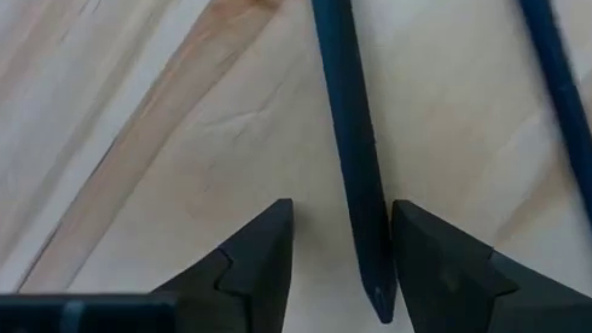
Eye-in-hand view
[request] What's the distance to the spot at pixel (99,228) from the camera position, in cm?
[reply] roughly 11.1 cm
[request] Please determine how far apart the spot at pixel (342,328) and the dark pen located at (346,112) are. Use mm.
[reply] roughly 63 mm
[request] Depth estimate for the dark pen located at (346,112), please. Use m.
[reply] roughly 0.102 m
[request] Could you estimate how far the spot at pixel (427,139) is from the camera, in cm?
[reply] roughly 10.6 cm
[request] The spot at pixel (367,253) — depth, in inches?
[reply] roughly 4.2 in
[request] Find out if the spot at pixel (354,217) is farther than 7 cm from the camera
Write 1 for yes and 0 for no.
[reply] 1
